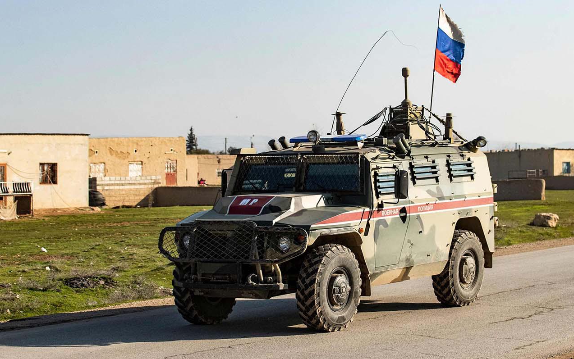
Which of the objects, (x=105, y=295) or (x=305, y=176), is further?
(x=105, y=295)

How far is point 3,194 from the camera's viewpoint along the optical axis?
121ft

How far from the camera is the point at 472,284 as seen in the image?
12.6 metres

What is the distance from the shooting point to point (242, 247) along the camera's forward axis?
9707 millimetres

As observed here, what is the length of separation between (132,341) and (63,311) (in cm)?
357

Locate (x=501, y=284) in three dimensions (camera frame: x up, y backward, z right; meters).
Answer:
(-1.90, -14.74, 3.89)

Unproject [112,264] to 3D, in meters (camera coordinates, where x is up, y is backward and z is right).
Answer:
(-1.93, -18.30, -3.99)

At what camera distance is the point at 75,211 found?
42113 millimetres

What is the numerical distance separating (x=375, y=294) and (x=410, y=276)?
239 centimetres

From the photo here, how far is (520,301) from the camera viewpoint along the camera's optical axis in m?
12.7

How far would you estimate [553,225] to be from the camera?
96.0 feet

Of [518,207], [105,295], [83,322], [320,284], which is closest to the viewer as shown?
[320,284]

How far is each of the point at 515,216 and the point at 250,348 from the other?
2723 centimetres

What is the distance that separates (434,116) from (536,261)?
5800 millimetres

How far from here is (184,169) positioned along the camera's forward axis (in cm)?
5347

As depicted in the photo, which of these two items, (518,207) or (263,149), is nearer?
(263,149)

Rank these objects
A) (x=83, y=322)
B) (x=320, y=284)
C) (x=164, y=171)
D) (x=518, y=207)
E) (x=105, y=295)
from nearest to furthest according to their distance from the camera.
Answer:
(x=320, y=284)
(x=83, y=322)
(x=105, y=295)
(x=518, y=207)
(x=164, y=171)

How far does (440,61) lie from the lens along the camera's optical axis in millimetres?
16074

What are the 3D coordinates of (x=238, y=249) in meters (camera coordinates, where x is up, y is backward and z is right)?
(-0.85, -9.74, -0.58)

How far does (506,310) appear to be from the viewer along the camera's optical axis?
11.9 metres

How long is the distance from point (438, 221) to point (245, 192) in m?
2.88

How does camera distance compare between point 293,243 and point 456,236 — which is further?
point 456,236

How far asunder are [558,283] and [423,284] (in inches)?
94.7
